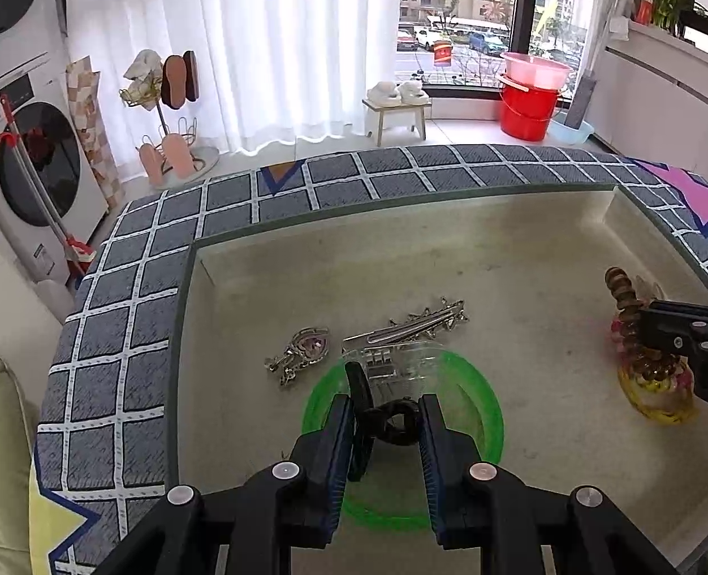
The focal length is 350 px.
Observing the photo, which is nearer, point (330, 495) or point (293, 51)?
point (330, 495)

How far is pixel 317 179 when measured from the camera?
0.263m

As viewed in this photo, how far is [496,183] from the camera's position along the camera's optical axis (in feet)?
0.835

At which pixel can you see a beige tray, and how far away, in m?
(495, 280), 0.179 m

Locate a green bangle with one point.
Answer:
(476, 387)

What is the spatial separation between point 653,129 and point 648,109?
0.112 meters

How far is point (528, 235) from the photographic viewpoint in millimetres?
201

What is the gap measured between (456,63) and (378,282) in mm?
1918

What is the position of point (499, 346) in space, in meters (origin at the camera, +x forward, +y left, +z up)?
(0.150, -0.067, -0.027)

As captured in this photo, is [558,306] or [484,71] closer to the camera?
[558,306]

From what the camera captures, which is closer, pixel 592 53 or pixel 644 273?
pixel 644 273

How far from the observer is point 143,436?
0.133 metres

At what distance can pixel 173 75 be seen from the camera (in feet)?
3.596

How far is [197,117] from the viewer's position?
142.5 cm

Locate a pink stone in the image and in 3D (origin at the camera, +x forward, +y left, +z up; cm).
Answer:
(305, 349), at (15.2, 2.2, -2.7)

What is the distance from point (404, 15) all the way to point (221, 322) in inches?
71.27

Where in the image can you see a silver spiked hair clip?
[411, 324]

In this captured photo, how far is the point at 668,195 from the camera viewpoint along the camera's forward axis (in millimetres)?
258

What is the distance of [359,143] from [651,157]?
4.894 ft

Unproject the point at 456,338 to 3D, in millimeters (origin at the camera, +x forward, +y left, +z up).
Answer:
(155, -47, -23)

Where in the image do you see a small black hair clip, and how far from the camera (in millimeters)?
(391,427), 115 millimeters

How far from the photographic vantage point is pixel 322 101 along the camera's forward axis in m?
1.506
